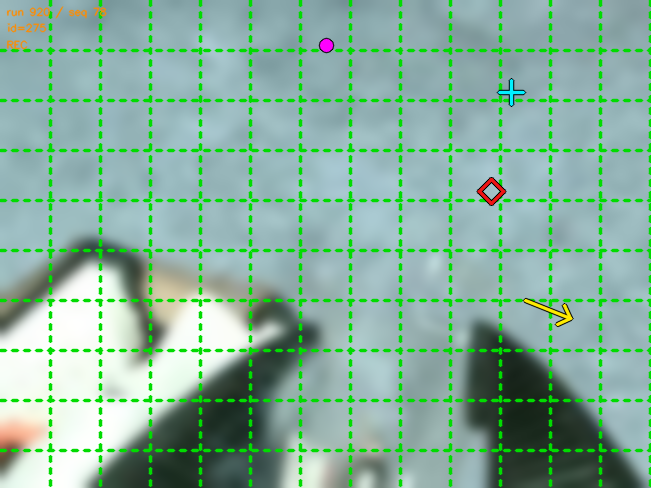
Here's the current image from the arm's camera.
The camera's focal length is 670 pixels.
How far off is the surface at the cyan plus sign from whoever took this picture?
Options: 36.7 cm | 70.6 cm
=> 36.7 cm
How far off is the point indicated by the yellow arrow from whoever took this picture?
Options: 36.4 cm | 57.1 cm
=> 36.4 cm
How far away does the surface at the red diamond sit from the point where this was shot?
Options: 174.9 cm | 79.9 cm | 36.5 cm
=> 36.5 cm
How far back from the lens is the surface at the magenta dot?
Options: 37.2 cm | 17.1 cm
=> 37.2 cm
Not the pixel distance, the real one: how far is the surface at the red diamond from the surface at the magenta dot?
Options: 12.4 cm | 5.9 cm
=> 12.4 cm
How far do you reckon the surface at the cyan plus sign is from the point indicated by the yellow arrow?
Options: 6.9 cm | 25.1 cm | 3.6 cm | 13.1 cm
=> 13.1 cm
